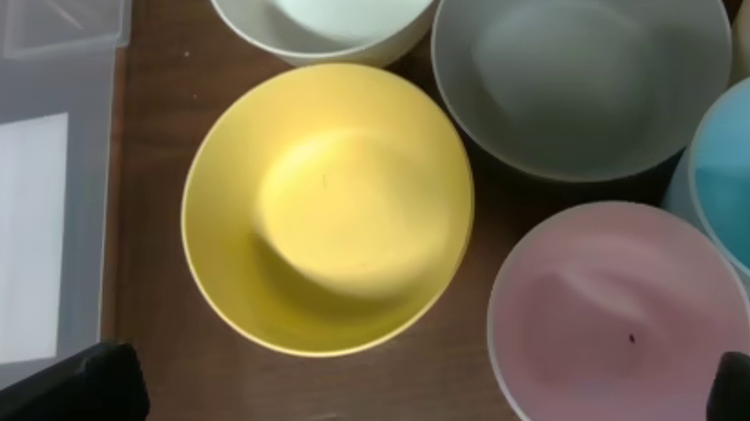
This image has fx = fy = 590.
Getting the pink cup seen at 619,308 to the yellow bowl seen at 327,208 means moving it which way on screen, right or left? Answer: left
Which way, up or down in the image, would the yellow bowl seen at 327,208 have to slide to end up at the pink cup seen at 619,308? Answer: down
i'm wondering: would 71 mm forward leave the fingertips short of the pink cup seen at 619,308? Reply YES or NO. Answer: YES
